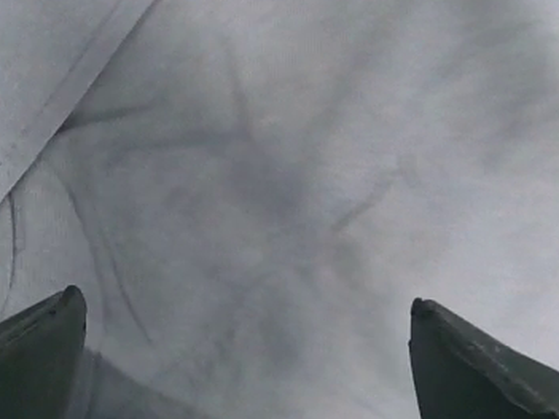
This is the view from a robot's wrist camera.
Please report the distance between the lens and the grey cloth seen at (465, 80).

21cm.

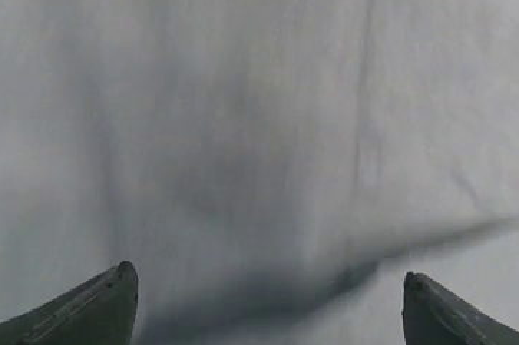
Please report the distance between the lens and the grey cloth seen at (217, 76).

24cm.

